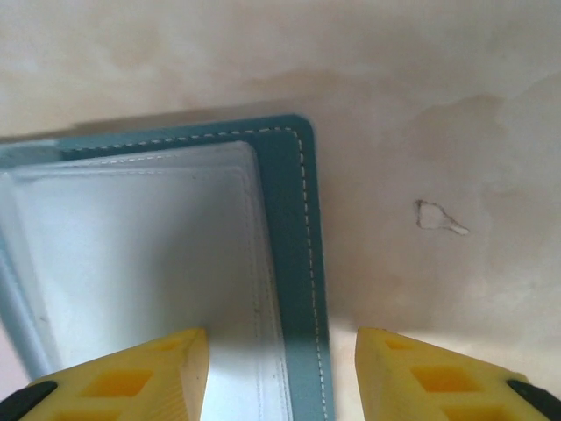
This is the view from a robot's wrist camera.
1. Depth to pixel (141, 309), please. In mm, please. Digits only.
98
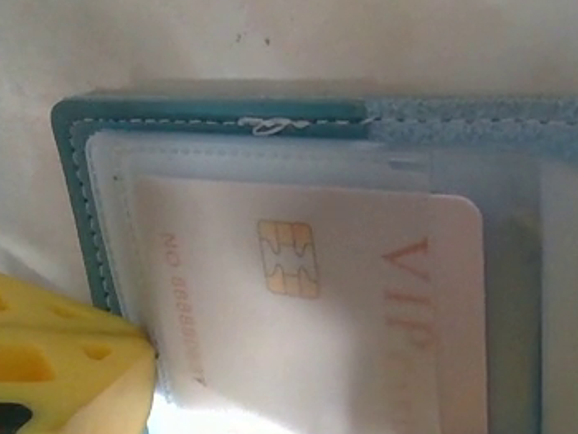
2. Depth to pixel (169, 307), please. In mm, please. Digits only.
108
